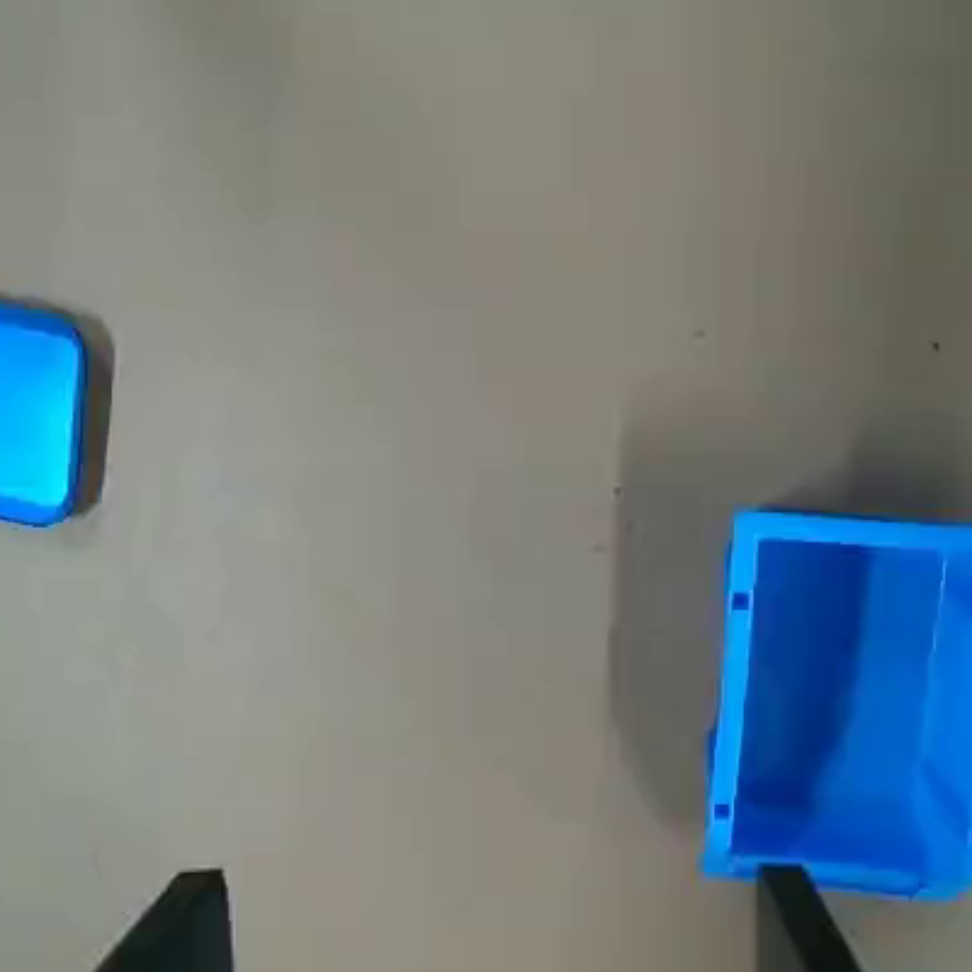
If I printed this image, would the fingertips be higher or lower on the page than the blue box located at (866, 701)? lower
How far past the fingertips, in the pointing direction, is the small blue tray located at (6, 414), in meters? approximately 0.336m
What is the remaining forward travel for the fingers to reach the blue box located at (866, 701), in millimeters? approximately 284mm
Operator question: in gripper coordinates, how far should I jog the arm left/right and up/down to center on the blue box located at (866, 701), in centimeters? 15.6cm right / 5.2cm down
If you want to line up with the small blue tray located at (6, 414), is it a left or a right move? left
